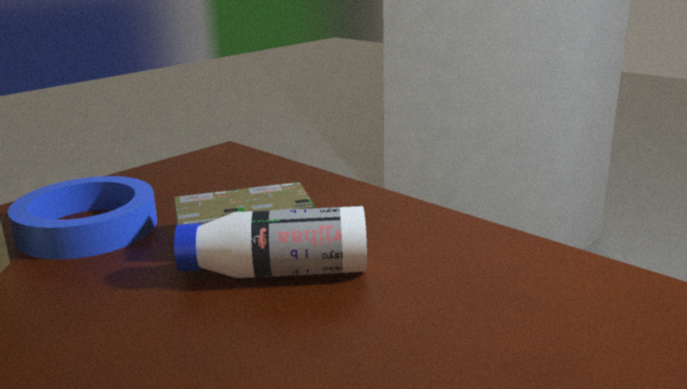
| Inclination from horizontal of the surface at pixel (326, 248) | 78° |
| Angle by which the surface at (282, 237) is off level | 56° |
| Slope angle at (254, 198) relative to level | 0° |
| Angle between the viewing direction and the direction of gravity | 69° |
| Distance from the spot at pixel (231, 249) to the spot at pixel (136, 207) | 11.4 cm |
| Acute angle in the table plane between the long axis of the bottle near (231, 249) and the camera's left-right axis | 3° |
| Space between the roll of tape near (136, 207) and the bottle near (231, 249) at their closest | 6.1 cm |
